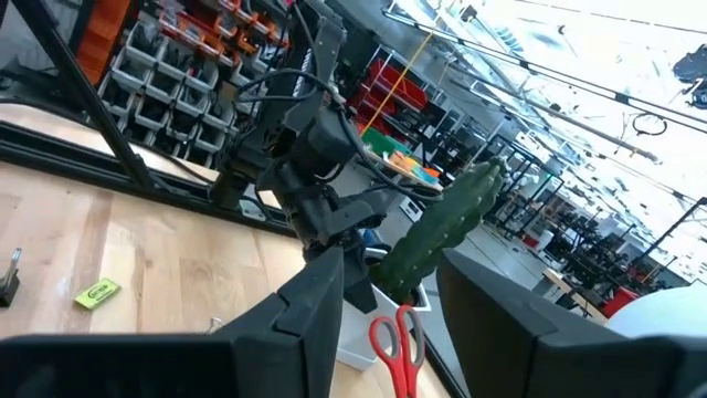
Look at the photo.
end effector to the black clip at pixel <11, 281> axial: 19.3cm.
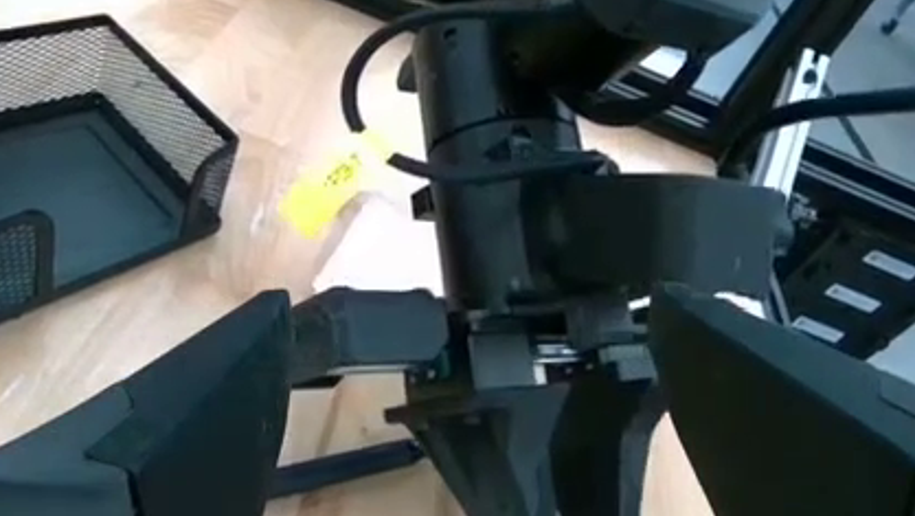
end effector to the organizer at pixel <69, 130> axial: 23.0cm.
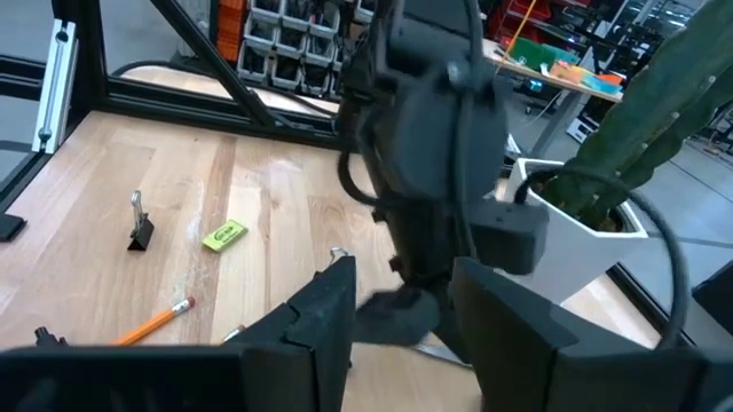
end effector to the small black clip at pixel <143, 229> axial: 21.8cm.
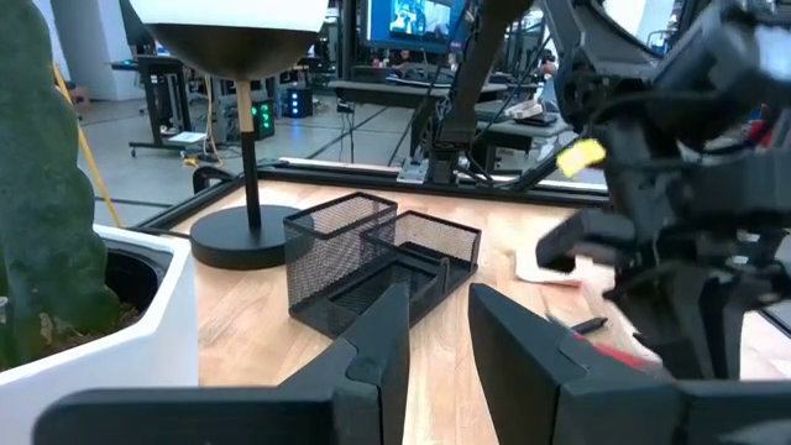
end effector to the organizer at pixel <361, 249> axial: 28.4cm.
